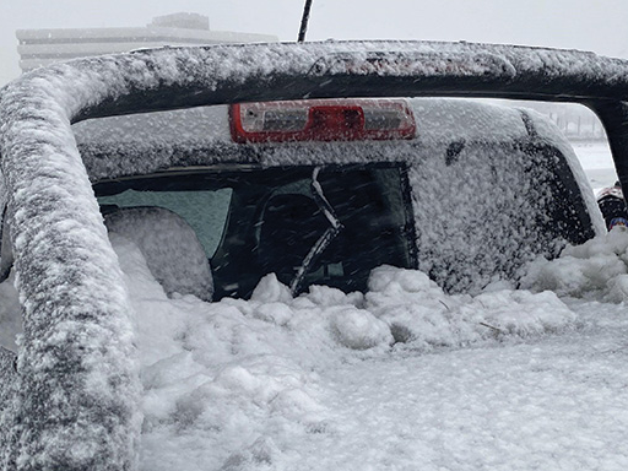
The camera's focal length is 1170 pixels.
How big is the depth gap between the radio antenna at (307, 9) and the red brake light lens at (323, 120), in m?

0.45

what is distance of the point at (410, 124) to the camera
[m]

2.38

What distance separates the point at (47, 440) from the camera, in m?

1.37

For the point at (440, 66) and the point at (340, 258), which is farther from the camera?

point at (340, 258)

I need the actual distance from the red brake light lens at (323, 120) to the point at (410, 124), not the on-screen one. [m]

0.20

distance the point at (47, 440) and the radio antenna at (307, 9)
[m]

1.64

